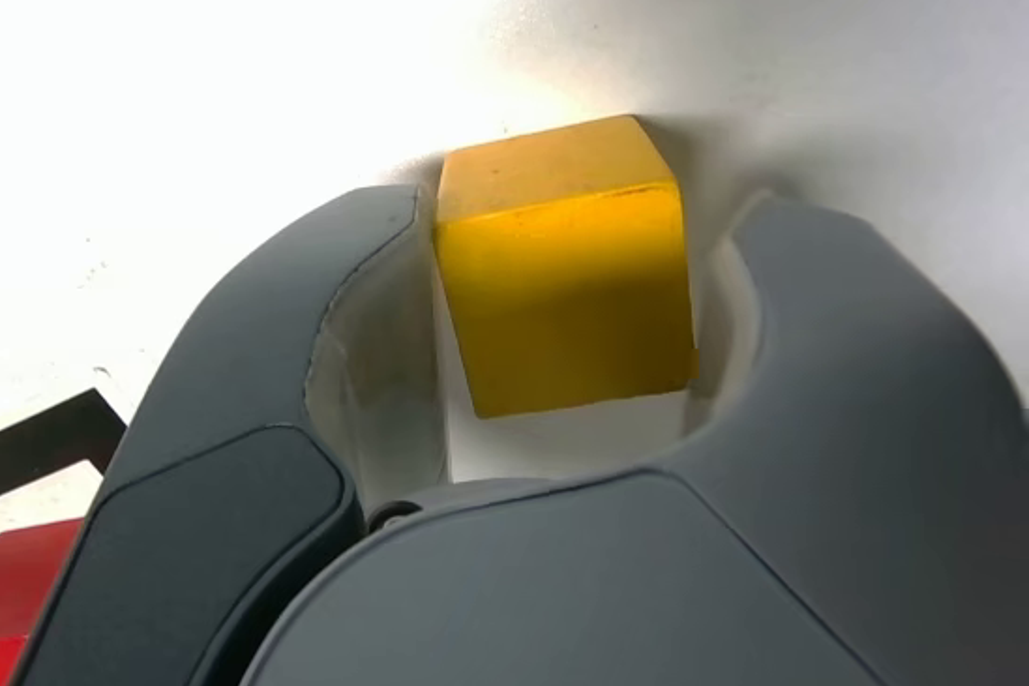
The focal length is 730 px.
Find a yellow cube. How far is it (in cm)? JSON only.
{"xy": [561, 222], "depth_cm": 11.4}
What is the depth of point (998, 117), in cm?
14.3
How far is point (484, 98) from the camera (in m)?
0.151
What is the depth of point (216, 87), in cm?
15.5
